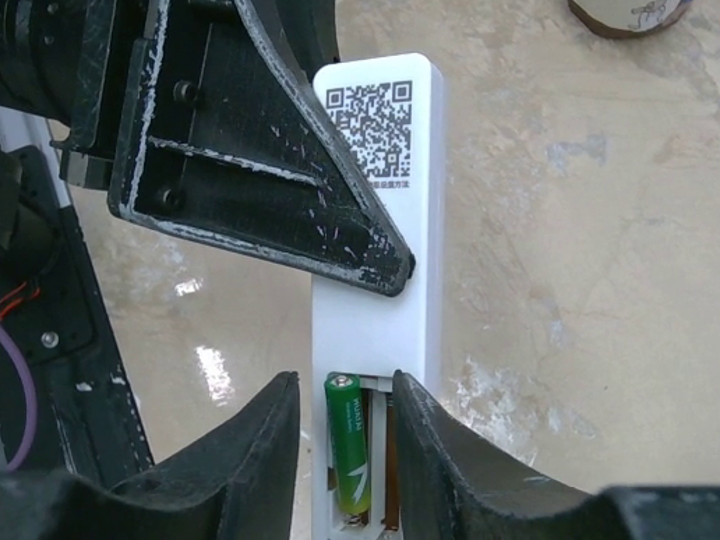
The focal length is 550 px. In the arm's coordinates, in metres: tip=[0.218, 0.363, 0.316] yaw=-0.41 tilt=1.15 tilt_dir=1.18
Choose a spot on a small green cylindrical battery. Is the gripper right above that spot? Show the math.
Small green cylindrical battery: pixel (343, 388)
Where the gripper would land: (345, 386)
Offset right in the image ≈ -0.001 m
Offset up in the image ≈ -0.001 m
Image right, in the arm's axes = (cos(yaw), sin(yaw)) = (cos(-0.41), sin(-0.41)) = (0.917, -0.399)
Image up, in the arm's axes = (-sin(yaw), cos(yaw)) = (0.399, 0.917)
Move = offset right × image right + offset up × image up = -0.001 × (0.917, -0.399) + (-0.001) × (0.399, 0.917) = (-0.001, -0.001) m
Goal = tip + move = (0.218, 0.363) + (-0.001, -0.001) = (0.217, 0.362) m
Distance to move = √((-0.001)² + (-0.001)²) = 0.001 m
Lined up (within 0.02 m)? 0.001 < 0.02, so yes
